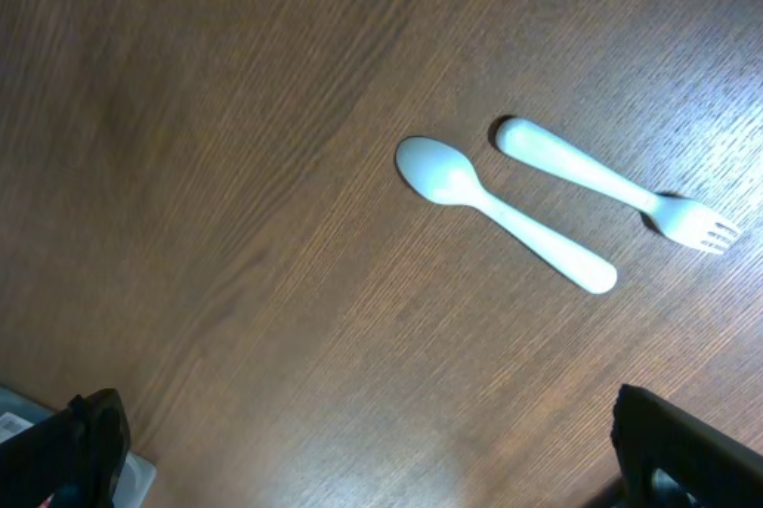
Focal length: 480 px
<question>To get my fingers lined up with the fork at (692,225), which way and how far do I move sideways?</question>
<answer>Right: 19.4 cm</answer>
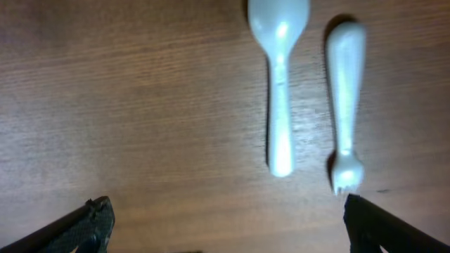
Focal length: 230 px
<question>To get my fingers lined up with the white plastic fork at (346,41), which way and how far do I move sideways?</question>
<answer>Right: 7.4 cm</answer>
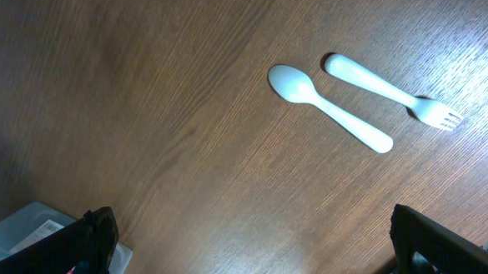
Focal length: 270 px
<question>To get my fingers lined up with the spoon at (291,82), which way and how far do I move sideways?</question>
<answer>Right: 4.5 cm</answer>
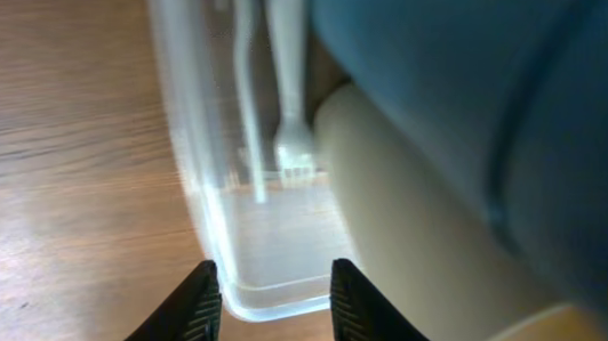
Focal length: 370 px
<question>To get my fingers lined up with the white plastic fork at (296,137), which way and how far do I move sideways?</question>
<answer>Right: 1.2 cm</answer>
